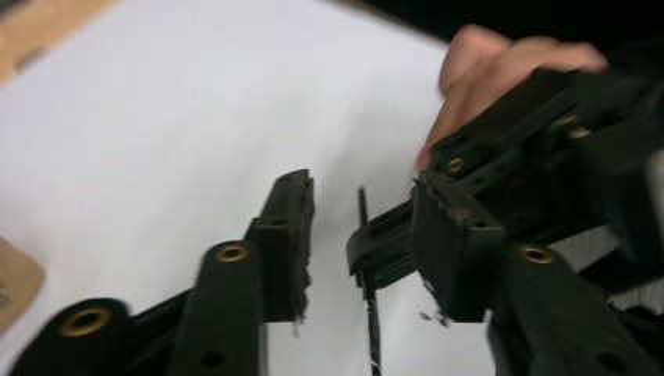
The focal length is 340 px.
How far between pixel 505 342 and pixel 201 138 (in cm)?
31.1

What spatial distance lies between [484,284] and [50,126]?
0.38 meters

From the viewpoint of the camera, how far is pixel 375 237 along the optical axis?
0.523ft

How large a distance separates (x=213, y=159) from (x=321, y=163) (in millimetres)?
101

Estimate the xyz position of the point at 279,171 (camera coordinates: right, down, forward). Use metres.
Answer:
(-0.049, -0.016, 0.318)

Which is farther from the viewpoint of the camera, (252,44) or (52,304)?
(252,44)

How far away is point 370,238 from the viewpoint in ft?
0.53

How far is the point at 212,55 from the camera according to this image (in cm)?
37.4

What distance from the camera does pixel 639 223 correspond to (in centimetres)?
12.5

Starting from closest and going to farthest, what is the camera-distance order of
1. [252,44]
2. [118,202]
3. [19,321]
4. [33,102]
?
[19,321], [118,202], [33,102], [252,44]

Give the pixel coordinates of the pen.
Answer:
(368, 306)

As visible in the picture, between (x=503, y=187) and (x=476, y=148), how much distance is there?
3.2 cm

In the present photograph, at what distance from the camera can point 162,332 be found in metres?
0.07

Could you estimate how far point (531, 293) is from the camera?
0.06 m

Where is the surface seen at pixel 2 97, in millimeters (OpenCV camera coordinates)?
(-305, -84, 313)

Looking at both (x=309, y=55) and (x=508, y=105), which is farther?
(x=309, y=55)

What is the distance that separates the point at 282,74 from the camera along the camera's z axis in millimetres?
376

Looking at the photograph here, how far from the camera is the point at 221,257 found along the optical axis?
0.237 ft
